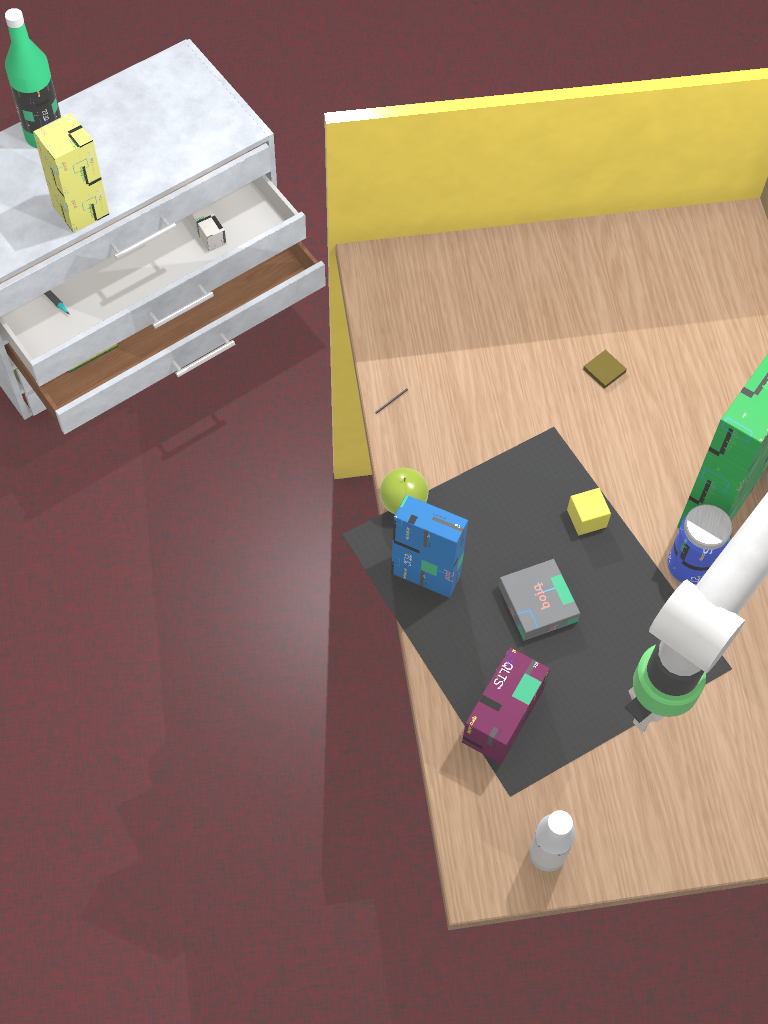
The 3D distance between the block at <588, 511> and the box at <428, 545> comes to 0.9 feet.
The range from the camera to the tile at <604, 369> is 7.6 feet.
The estimated depth of the spot at pixel <398, 545> from the camera is 6.8 feet.
In this photo, of the spot at pixel <483, 281> and the box at <428, 545>, the more distant one is the spot at pixel <483, 281>.
